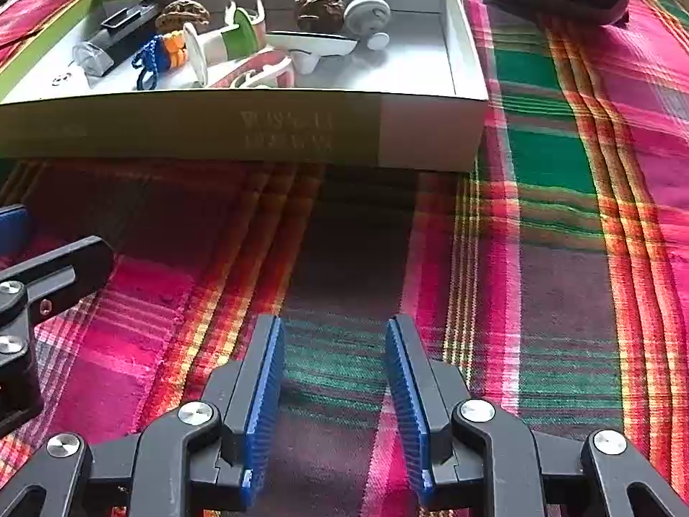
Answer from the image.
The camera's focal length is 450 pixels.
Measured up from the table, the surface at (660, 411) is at 0 millimetres.
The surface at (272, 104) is 31 millimetres above the table.
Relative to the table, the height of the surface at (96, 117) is 26 millimetres.
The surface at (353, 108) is 29 millimetres above the table.
